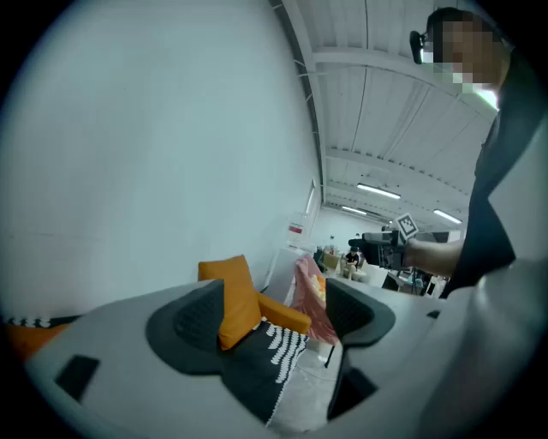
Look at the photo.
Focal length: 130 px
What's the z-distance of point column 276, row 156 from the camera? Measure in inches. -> 43.7 inches
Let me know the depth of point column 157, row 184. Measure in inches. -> 14.4 inches
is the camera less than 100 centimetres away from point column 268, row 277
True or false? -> false
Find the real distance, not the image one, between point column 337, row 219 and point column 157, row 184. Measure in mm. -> 5620 millimetres
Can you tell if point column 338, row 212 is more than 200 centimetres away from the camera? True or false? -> true
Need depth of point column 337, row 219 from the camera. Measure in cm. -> 507.9 centimetres
